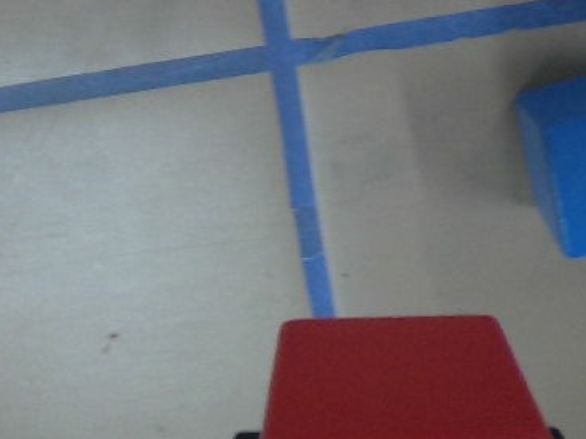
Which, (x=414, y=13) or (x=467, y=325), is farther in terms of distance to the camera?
(x=414, y=13)

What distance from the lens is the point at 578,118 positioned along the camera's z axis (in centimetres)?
23.1

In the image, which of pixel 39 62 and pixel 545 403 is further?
pixel 545 403

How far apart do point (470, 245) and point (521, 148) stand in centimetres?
4.5

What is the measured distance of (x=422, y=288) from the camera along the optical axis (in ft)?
1.02

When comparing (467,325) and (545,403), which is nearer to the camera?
(467,325)

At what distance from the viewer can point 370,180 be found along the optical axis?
294mm

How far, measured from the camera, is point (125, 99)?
0.952 ft

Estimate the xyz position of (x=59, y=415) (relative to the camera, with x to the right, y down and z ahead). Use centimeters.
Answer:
(-10.7, 9.0, 34.9)

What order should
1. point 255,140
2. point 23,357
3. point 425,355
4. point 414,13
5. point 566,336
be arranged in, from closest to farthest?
point 425,355, point 414,13, point 255,140, point 566,336, point 23,357

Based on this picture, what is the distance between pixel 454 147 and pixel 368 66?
0.05 m

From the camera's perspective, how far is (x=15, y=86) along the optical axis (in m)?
0.29

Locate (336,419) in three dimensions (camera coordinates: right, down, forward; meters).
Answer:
(0.008, 0.036, 0.133)

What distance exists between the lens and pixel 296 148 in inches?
11.47

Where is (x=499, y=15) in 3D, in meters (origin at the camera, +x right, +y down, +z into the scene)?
(0.075, -0.075, 0.265)

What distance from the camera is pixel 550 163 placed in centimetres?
23.6

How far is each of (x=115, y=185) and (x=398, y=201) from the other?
0.11 m

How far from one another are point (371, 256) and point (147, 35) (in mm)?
124

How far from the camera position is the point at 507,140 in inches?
11.12

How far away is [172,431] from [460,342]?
0.23 meters

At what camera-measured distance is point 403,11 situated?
0.27 m

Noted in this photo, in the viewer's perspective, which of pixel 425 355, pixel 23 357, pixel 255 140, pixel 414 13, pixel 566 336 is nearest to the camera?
pixel 425 355

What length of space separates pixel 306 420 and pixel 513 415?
0.04 metres
